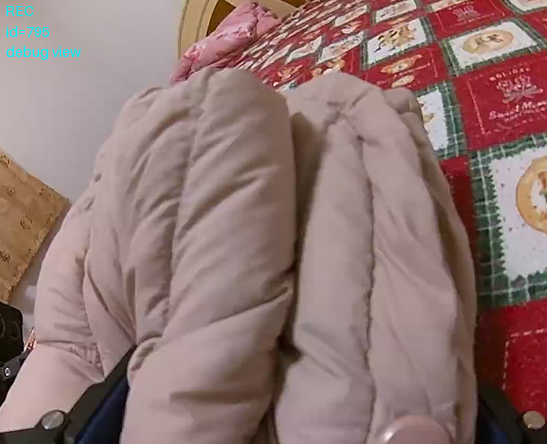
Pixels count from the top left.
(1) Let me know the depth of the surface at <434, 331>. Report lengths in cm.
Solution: 6 centimeters
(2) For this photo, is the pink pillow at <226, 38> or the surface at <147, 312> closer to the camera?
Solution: The surface at <147, 312>
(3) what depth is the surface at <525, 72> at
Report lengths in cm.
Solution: 16 centimeters
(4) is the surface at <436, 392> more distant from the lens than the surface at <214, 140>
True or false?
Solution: False
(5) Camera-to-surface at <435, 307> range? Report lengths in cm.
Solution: 6 centimeters
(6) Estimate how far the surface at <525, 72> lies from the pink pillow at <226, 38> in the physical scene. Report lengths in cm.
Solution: 129 centimeters
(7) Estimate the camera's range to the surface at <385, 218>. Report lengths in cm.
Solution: 8 centimeters
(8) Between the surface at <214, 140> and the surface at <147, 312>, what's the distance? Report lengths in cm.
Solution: 5 centimeters
